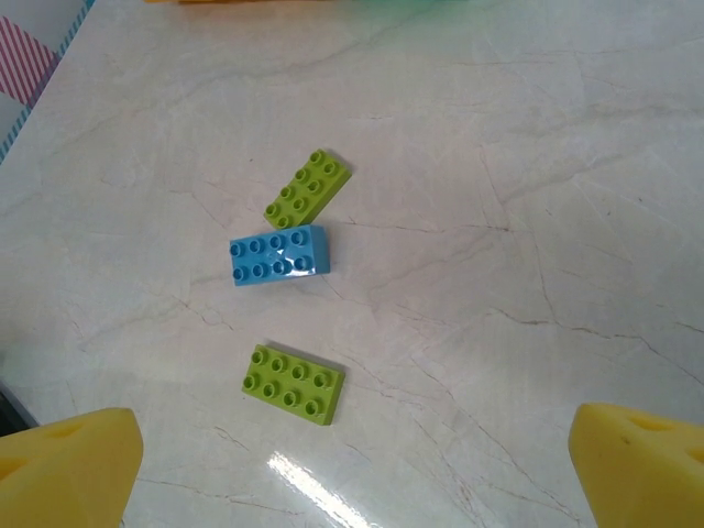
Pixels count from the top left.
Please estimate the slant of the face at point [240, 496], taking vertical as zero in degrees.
Approximately 90 deg.

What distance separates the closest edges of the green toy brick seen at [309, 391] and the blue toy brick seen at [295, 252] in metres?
Approximately 0.040 m.

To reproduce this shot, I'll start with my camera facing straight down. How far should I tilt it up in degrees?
Approximately 31 deg.

